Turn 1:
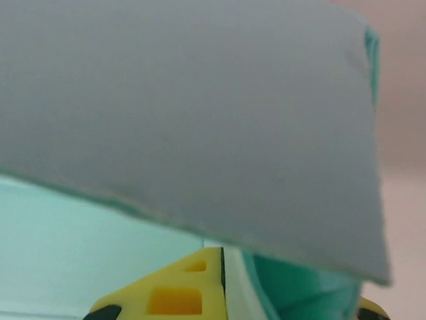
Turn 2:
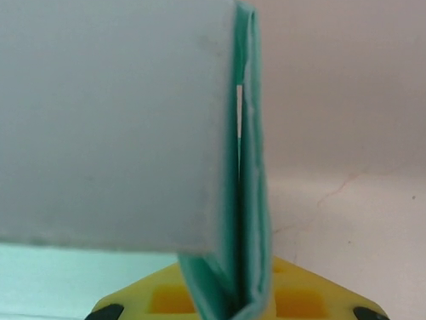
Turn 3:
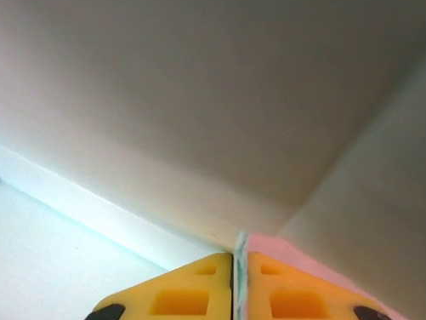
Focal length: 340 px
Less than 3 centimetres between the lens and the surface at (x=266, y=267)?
no

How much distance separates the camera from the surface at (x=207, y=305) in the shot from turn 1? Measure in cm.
about 6.6 centimetres

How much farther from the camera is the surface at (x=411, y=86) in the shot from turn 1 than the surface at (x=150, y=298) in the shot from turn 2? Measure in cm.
12.0 centimetres

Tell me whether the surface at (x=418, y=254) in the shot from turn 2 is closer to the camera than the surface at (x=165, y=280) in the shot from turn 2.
no

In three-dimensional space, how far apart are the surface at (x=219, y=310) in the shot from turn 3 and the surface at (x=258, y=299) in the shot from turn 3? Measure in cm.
about 0.9 centimetres

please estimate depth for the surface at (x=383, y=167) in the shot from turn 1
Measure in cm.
about 18.7 centimetres

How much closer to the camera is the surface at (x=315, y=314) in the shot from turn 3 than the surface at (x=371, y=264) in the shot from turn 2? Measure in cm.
13.3 centimetres

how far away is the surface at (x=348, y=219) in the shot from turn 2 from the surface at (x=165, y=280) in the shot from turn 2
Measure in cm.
about 16.1 centimetres

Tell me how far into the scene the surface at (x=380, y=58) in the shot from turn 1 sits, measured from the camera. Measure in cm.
about 19.3 centimetres

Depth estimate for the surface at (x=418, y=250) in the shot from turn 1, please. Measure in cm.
about 17.9 centimetres

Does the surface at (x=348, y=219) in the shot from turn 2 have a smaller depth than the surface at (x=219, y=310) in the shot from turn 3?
no

